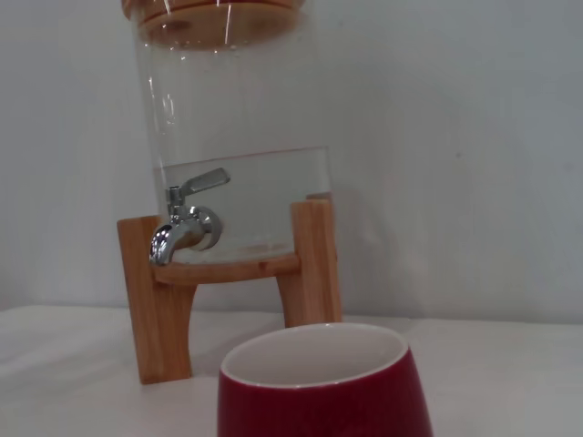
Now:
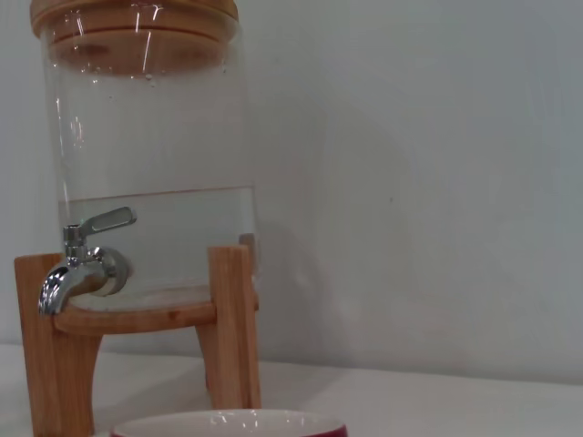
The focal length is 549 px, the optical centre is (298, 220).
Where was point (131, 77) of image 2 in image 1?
[215, 51]
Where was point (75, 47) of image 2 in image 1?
[163, 26]
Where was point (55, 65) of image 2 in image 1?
[146, 44]
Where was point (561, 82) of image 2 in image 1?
out of view
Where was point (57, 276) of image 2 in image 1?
[163, 233]
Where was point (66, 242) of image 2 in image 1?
[168, 202]
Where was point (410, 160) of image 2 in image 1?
[477, 115]
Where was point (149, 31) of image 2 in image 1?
[229, 4]
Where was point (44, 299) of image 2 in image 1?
[154, 253]
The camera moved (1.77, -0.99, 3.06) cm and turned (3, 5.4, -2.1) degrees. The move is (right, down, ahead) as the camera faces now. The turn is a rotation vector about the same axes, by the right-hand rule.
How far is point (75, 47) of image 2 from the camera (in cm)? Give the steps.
Match in image 1: (163, 26)
Lens distortion: small
Without the rotation = (163, 26) rotated by (-3, -5.4, 2.1) degrees = (116, 47)
Disparity in x = 116 - 75 = 41 px
Pixels from centre = 116 - 298 = -182 px
Depth = (focal length * move right - pixels from centre * move ahead) / disparity = (549 * 1.77 - (-182) * 3.06) / 41 = (971.73 - (-556.92)) / 41 = 1528.65 / 41 = 37.3 cm
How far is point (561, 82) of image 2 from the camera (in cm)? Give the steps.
Match in image 1: out of view, so can't triangulate
Estimated depth ≈ 44.7 cm
